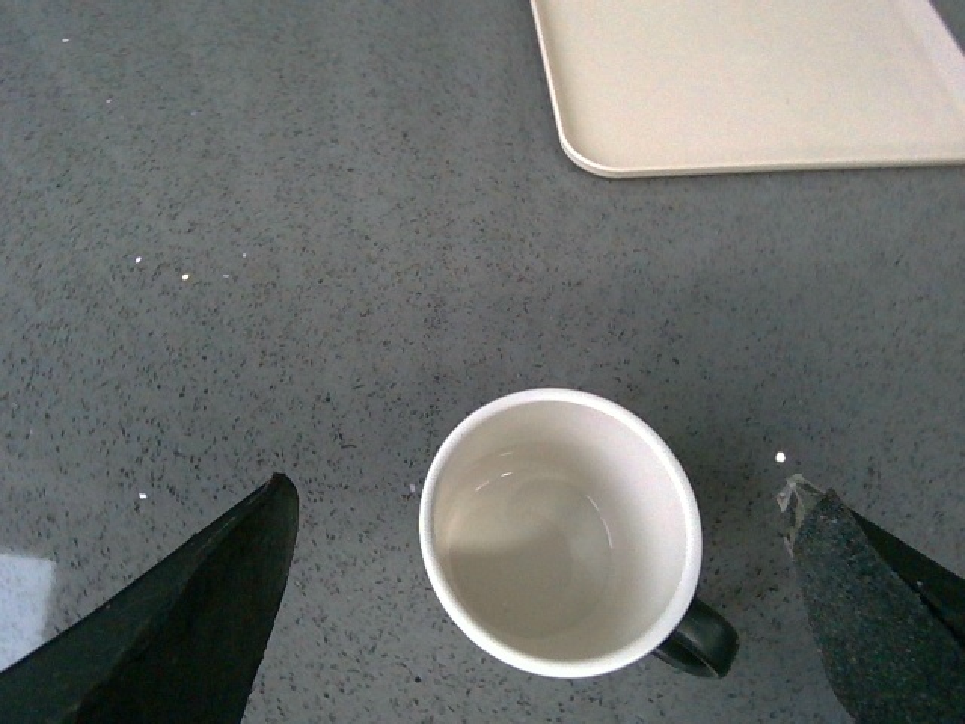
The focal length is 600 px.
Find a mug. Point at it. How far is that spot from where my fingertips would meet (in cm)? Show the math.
Where the fingertips would meet: pixel (534, 498), depth: about 10.2 cm
Mug: pixel (561, 519), depth: about 27.4 cm
Ahead = object depth - fingertip depth = 27.4 - 10.2 = 17.2 cm
Right of the fingertips: about 2.8 cm
Down from the fingertips: about 4.6 cm
Distance = sqrt(ahead^2 + right^2 + down^2) = sqrt(17.2^2 + 2.8^2 + 4.6^2) = 18.0 cm
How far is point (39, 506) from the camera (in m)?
0.265
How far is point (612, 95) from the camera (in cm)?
39.8
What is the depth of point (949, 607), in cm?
7.1
